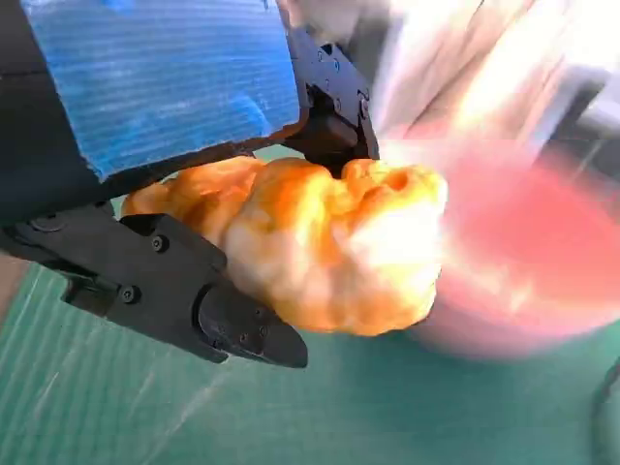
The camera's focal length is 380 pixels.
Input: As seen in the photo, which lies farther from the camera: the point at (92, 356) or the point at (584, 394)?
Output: the point at (584, 394)
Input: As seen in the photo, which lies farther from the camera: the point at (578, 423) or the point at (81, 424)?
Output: the point at (578, 423)
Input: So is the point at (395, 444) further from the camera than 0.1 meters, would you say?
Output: yes
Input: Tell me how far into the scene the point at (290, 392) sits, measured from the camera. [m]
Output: about 0.248 meters
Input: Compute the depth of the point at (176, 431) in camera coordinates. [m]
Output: about 0.220 meters
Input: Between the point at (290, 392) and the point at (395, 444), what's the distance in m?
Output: about 0.073 meters
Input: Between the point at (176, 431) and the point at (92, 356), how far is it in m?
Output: about 0.076 meters
